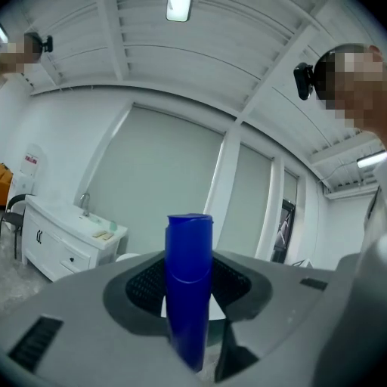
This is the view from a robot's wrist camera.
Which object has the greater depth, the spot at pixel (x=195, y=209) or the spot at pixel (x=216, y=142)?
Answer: the spot at pixel (x=216, y=142)
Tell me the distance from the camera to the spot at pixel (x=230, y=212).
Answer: 154 centimetres
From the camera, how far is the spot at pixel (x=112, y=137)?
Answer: 133 centimetres
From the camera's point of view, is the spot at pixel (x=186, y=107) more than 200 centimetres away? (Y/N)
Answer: N
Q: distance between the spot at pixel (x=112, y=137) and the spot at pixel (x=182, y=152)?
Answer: 107 centimetres
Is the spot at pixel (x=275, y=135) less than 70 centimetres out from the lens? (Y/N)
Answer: N
